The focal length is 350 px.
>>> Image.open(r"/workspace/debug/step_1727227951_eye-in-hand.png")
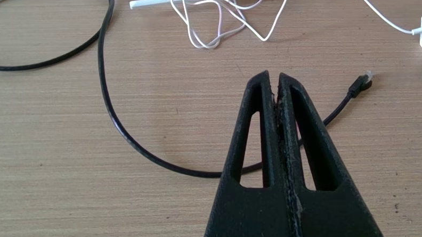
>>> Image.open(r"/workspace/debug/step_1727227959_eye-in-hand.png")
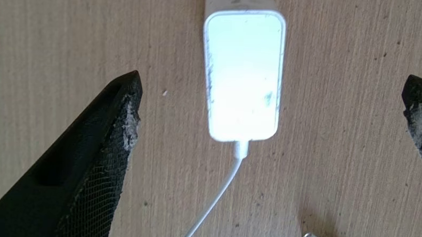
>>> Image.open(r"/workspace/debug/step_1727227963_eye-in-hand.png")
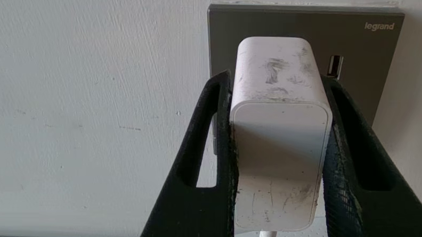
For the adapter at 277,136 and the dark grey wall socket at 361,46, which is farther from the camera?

The dark grey wall socket is the more distant one.

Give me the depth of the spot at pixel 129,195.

Approximately 25.0cm.

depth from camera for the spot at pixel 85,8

17.1cm or so.

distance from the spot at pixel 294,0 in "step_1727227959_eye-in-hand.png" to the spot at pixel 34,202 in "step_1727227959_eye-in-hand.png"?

Around 17.2cm, point to point.

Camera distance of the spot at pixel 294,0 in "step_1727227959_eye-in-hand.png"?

Roughly 19.5cm from the viewpoint.

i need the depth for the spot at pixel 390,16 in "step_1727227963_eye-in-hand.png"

The depth is 14.5cm.

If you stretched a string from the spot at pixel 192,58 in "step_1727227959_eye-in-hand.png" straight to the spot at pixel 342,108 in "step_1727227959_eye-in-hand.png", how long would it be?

Estimated: 9.8cm.

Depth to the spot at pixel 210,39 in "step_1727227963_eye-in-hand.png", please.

I'd estimate 16.3cm.

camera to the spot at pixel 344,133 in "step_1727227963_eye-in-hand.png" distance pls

Looks like 9.2cm.

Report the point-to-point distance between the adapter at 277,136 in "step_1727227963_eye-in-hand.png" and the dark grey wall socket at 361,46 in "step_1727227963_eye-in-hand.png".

About 8.5cm apart.

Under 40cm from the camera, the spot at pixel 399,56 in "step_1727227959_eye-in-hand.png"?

Yep

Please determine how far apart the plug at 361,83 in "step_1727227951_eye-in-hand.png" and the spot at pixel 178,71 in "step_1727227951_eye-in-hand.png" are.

I'd say 20.9cm.

